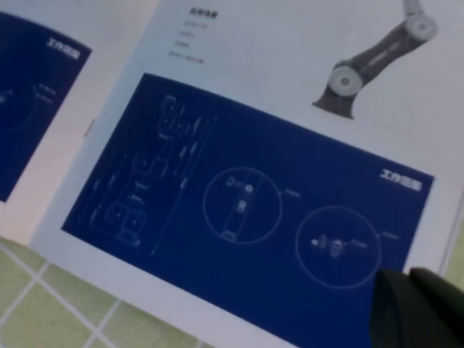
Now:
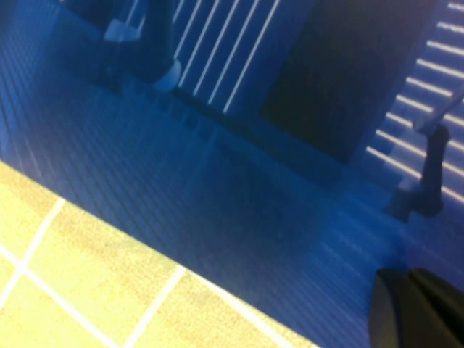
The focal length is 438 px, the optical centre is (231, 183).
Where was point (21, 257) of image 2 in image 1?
[94, 321]
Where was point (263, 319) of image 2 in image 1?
out of view
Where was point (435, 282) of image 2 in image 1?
on the gripper
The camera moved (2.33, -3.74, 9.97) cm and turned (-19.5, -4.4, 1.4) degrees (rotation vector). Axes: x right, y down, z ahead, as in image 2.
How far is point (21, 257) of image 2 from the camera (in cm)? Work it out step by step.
Same point in image 1: (94, 321)
Lens distortion: small
Without the rotation = (94, 321) rotated by (19.5, 4.4, -1.4) degrees = (137, 169)
Disparity in x = 137 − 21 = 116 px
Pixels from centre = 137 − 231 = -94 px
Depth = (focal length × move right − pixels from centre × move ahead) ÷ disparity = (438 × 2.33 − (-94) × 9.97) ÷ 116 = (1020.54 − (-937.18)) ÷ 116 = 1957.72 ÷ 116 = 16.9 cm
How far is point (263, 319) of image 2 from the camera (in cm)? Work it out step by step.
Same point in image 1: out of view, so can't triangulate
Depth ≈ 14.8 cm
